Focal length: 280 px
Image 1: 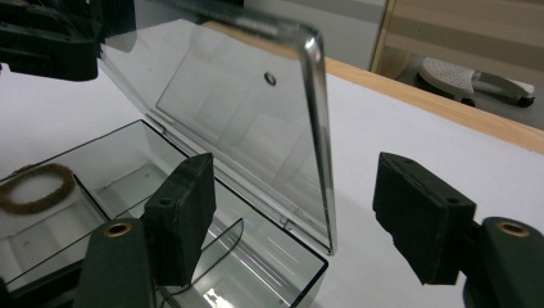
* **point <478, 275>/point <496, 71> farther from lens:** point <496, 71>
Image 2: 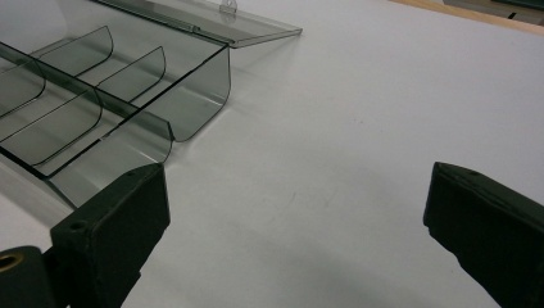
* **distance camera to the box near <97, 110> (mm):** 186
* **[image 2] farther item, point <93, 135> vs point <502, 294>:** point <93, 135>
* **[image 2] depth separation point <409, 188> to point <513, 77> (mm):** 82
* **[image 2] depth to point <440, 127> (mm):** 197
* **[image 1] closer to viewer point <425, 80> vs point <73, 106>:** point <73, 106>
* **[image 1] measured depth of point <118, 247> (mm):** 60
